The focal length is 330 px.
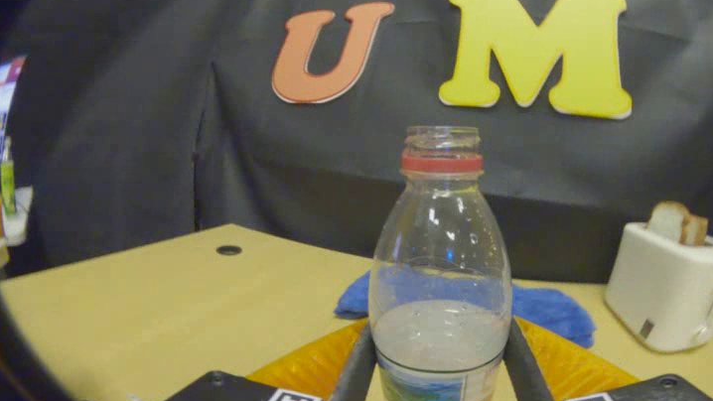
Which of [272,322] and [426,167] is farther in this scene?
[272,322]

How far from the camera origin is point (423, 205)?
11.4 centimetres

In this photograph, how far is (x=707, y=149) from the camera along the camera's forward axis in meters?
0.293

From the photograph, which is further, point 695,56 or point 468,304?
point 695,56

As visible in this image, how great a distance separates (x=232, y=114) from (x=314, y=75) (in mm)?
290

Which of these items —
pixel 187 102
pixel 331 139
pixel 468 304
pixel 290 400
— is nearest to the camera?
pixel 290 400

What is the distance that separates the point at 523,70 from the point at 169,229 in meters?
0.990

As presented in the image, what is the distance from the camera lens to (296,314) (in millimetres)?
378

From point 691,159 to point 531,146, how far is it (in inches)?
11.70

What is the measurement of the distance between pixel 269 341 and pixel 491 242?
28.9 centimetres

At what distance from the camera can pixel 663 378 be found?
47mm

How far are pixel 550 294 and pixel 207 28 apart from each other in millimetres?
1215

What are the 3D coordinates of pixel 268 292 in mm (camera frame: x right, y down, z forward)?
(-129, 142, 435)

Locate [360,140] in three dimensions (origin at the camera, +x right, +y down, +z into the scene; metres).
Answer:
(0.007, -0.141, 0.671)

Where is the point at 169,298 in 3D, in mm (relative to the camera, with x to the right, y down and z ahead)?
(-269, 145, 377)

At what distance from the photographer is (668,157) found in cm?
34.6

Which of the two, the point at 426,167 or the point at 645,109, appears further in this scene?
the point at 645,109

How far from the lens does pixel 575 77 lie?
43.3 centimetres

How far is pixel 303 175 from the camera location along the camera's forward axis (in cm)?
74.3

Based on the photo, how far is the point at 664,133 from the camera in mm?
344

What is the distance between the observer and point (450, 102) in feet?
1.893

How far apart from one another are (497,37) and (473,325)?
0.613m

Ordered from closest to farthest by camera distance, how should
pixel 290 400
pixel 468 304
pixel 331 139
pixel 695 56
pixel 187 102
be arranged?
pixel 290 400 → pixel 468 304 → pixel 695 56 → pixel 331 139 → pixel 187 102
